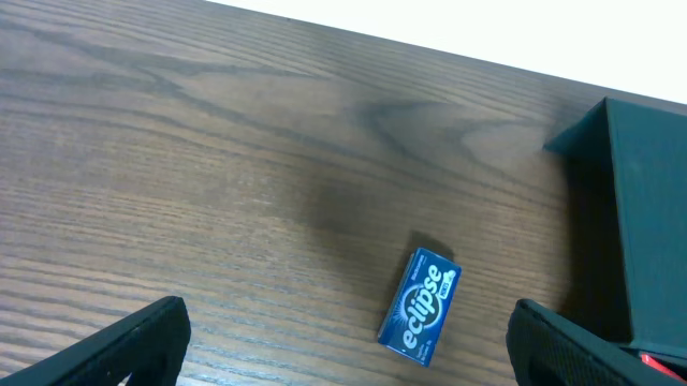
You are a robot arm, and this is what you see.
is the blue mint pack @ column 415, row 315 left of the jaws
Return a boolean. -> false
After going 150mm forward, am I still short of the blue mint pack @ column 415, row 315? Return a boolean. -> false
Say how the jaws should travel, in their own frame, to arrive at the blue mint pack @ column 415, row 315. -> right 51mm, down 118mm and forward 117mm
